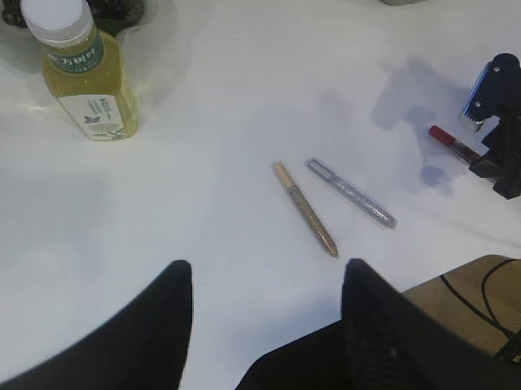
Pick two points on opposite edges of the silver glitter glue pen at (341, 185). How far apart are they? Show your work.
Real span ~ 13.0 cm
Opposite edges: (308, 160), (395, 226)
Span in pixels = sqrt((395 - 308)**2 + (226 - 160)**2) = 109 px
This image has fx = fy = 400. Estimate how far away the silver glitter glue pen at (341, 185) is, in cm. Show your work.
Depth = focal length * real span / span in pixels = 400 * 13.0 / 109 = 47.7 cm
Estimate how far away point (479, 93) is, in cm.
38.3
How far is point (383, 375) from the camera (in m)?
0.088
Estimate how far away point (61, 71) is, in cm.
30.6
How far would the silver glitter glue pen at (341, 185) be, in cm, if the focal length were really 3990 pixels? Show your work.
Depth = focal length * real span / span in pixels = 3990 * 13.0 / 109 = 475.9 cm
